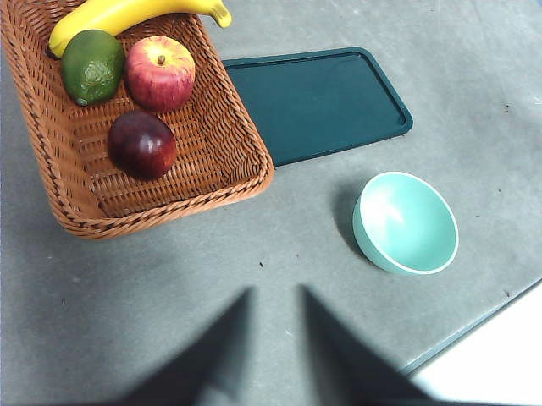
How far are the pincers' tips from the red-and-yellow streaked apple, in inches?
12.6
How far are the pincers' tips from the glossy dark maroon plum, in inches?
10.6
How far are the pincers' tips from the brown woven wicker basket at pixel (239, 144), in inches?
11.7
How far are the pincers' tips from the tray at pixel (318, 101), in inches?
17.4
How far are the pincers' tips from the bowl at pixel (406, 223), in inches?
15.6
